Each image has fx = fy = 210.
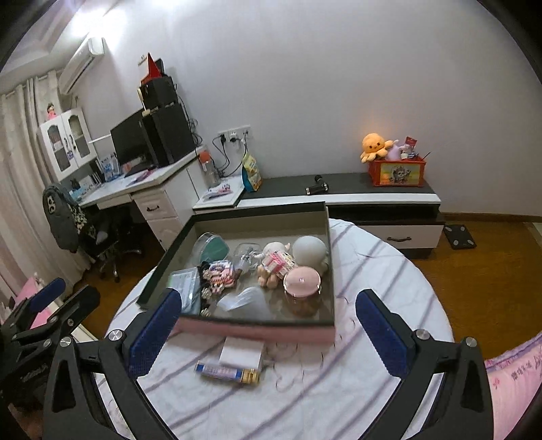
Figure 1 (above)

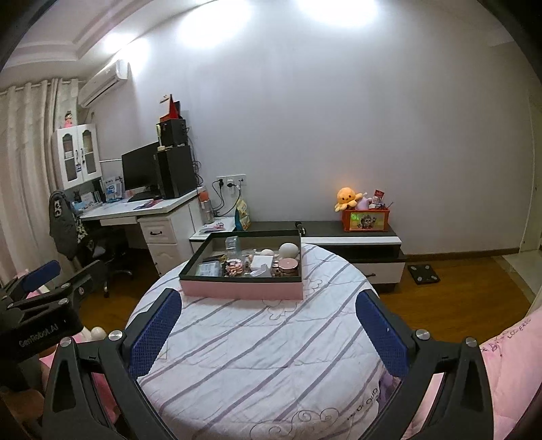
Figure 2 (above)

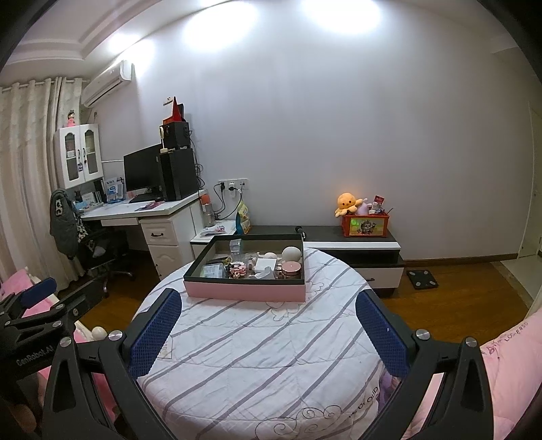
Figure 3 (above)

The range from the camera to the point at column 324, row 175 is 1448 millimeters.
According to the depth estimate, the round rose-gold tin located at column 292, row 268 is 458 millimeters from the camera.
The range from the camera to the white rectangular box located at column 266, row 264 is 500 millimeters.
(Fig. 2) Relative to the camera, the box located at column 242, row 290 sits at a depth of 427 millimeters.
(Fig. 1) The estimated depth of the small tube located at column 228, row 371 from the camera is 198 millimeters.
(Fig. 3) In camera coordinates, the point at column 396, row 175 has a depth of 1319 millimeters.
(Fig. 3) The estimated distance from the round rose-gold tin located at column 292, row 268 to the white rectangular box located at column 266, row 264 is 72 millimeters.
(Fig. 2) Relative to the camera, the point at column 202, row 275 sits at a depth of 472 millimeters.
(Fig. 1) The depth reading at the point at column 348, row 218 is 1040 millimeters.
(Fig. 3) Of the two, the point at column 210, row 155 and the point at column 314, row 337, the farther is the point at column 210, row 155.
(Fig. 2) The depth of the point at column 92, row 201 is 1825 millimeters.
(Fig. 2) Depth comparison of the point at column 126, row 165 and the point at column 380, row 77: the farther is the point at column 126, row 165.
